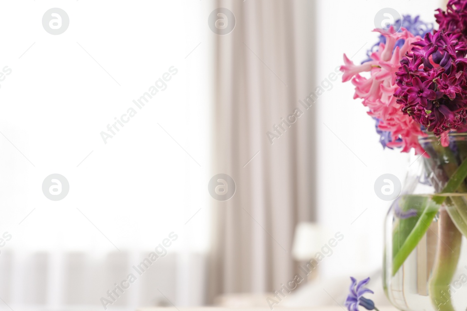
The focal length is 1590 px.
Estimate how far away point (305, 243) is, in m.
5.654
